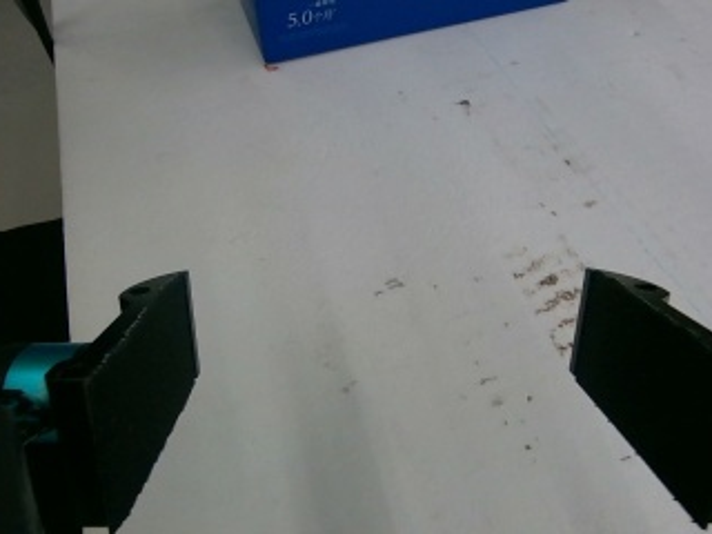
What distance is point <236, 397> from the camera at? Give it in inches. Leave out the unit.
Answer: 8.7
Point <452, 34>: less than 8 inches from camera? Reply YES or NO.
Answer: NO
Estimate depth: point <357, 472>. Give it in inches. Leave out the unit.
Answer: 8.1
